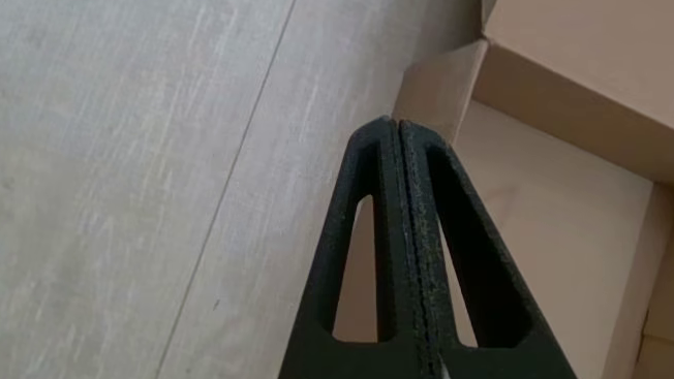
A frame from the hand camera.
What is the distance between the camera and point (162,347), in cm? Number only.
45.0
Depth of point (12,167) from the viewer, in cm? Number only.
41.4
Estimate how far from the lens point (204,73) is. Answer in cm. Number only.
46.2
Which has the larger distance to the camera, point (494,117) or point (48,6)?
point (494,117)
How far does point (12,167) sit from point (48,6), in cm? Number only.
10.5
